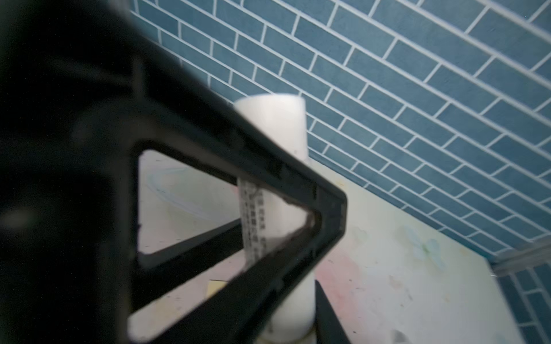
the surface at (382, 103) depth estimate - 42.9 centimetres
farther-by the surface at (394, 250) vs the surface at (408, 324) - 9.9 centimetres
farther one between the surface at (212, 253) and the surface at (509, 15) - the surface at (509, 15)
